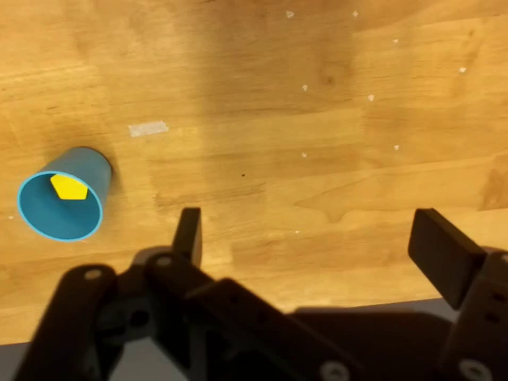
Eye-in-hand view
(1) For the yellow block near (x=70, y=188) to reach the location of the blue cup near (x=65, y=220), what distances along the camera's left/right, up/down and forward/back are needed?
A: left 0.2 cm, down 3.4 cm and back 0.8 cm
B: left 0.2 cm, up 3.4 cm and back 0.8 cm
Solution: A
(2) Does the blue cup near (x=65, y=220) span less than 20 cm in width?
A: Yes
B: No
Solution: A
